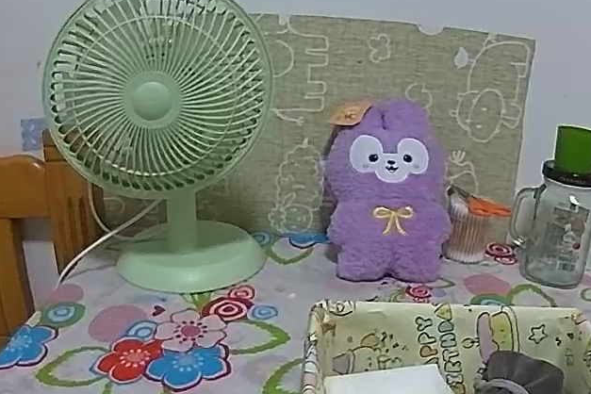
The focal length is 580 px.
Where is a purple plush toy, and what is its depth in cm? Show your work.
Location: (386, 204)
Edge pixels: (332, 197), (445, 187)
Size in the image = sqrt((445 - 332)^2 + (197 - 187)^2) = 113 px
True size ≈ 13.0 cm
Depth = focal length * true size / size in the image = 580 * 13.0 / 113 = 66.7 cm
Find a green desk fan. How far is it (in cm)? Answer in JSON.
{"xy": [162, 139], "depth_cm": 48.9}
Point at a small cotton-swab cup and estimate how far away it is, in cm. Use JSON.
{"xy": [467, 227], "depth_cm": 69.9}
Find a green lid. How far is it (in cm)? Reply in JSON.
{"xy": [579, 152], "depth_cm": 61.5}
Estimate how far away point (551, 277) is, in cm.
66.9
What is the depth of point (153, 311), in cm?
55.2
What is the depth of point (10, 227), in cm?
70.6
